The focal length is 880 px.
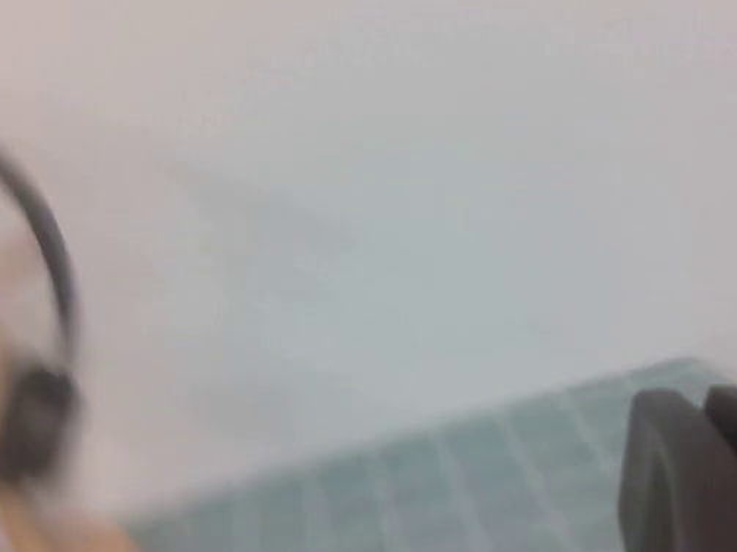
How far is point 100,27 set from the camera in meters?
0.493

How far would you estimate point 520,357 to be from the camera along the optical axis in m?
0.575

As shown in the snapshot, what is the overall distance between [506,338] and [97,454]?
274mm

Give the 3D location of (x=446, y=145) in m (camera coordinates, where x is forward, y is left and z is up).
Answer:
(0.527, -0.046, 0.077)

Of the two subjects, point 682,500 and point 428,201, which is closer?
point 682,500

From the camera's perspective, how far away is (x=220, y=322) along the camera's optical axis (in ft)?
1.809

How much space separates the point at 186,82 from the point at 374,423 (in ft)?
0.810

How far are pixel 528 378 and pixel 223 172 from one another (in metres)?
0.237

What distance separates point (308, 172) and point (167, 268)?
0.105 m

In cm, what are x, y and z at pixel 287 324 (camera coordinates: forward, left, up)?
(55.5, 5.1, -3.1)

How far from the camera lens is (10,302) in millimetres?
539

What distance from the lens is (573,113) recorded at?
52.7 cm

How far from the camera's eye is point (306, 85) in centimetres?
51.1

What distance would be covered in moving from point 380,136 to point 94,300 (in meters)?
0.201

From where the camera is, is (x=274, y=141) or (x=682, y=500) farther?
(x=274, y=141)

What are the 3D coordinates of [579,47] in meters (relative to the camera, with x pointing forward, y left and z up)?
(0.515, -0.121, 0.131)

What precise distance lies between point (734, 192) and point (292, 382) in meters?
0.298

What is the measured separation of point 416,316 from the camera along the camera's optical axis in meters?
0.559

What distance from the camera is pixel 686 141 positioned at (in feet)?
1.762

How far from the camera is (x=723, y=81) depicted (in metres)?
0.528
